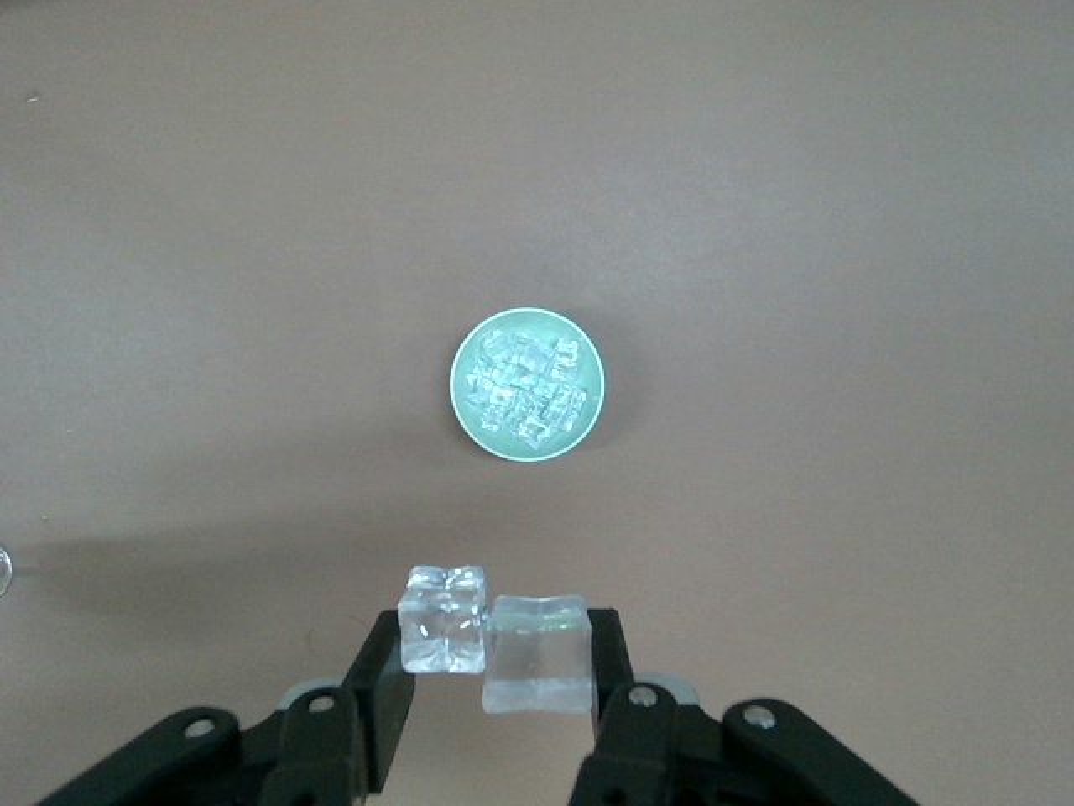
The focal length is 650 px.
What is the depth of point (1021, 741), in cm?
64.8
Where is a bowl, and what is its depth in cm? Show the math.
Pixel: (546, 326)
Endpoints: (450, 384), (603, 384)
Apparent size = 603 − 450 = 153 px
True size ≈ 13.5 cm
Distance = focal length × true size ÷ apparent size = 650 × 13.5 ÷ 153 = 57.4 cm
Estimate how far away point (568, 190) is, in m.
0.59
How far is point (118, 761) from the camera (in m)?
0.10
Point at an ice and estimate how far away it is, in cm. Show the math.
Pixel: (442, 605)
Endpoints: (441, 568), (441, 670)
Apparent size = 670 − 568 = 102 px
True size ≈ 2.3 cm
Distance = focal length × true size ÷ apparent size = 650 × 2.3 ÷ 102 = 14.7 cm
